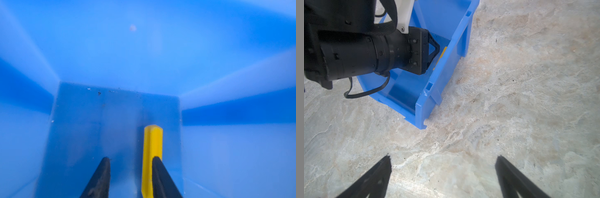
How far from the camera would you say the screwdriver located at x=152, y=142 is? 11.8 cm.
what depth is the blue bin located at x=129, y=21 at 5.7 cm.
What left-right and up-down translation of the end effector aligns it with the blue bin located at x=129, y=21, leaving depth alone? Left 0.0 cm; up 8.3 cm.
